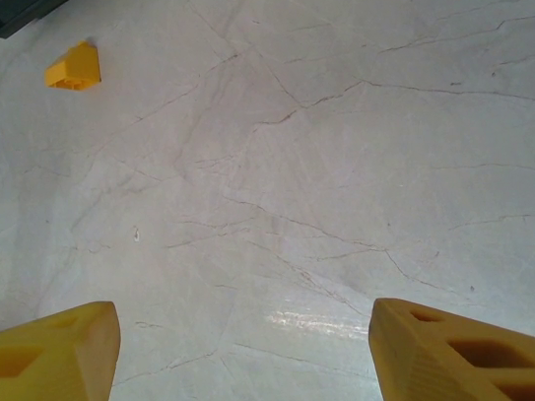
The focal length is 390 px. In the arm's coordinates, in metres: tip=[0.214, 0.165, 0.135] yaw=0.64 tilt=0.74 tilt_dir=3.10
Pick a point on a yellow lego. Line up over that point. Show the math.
Yellow lego: at (76, 71)
Going straight down, the gripper lands at: (385, 239)
Gap right in the image ~ -0.228 m
Gap up in the image ~ 0.115 m
Image right, in the arm's axes = (cos(yaw), sin(yaw)) = (cos(0.64), sin(0.64)) = (0.802, 0.597)
Image up, in the arm's axes = (-sin(yaw), cos(yaw)) = (-0.597, 0.802)
Move = gap right * image right + gap up * image up = -0.228 * (0.802, 0.597) + 0.115 * (-0.597, 0.802) = (-0.252, -0.044) m
Target = tip + move = (0.214, 0.165) + (-0.252, -0.044) = (-0.038, 0.121) m
Length of the move = sqrt((-0.252)**2 + (-0.044)**2) = 0.256 m
Already lined up (within 0.02 m)? 0.256 >= 0.02, so no
